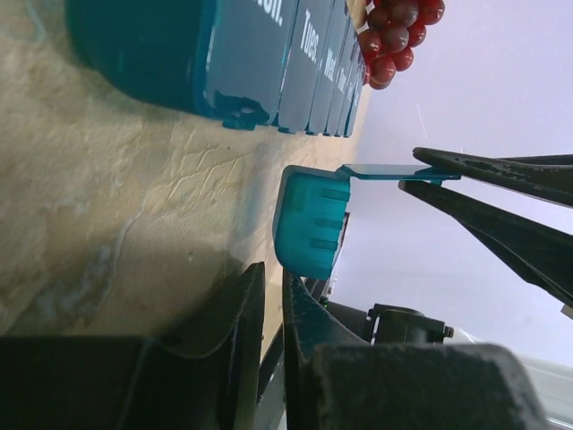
The distance of the surface at 263,178 from the surface at 517,272 is about 11.7 centimetres.
The distance of the surface at 367,174 from the surface at 120,222 is about 8.5 centimetres.
The distance of the surface at 271,244 from the surface at 546,255 is about 11.9 centimetres.
The camera is separated from the surface at 546,255 by 10.6 centimetres.
The depth at the surface at 517,272 is 15.1 centimetres.
